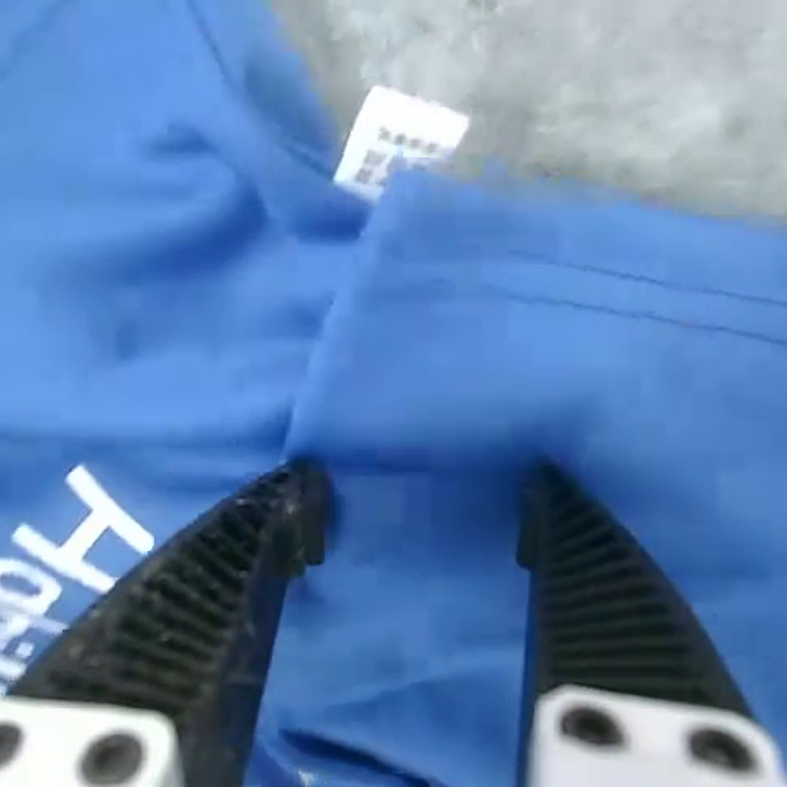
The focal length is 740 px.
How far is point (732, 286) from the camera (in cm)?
11.8
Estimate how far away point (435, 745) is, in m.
0.14
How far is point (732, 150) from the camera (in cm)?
11.7
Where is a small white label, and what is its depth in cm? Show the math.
Pixel: (402, 138)
Edges: (351, 130), (434, 163)
Span in pixels = √((434 − 351)² + (163 − 130)²) = 89 px
True span ≈ 1.4 cm
Depth = focal length × true span ÷ span in pixels = 740 × 1.4 ÷ 89 = 11.6 cm
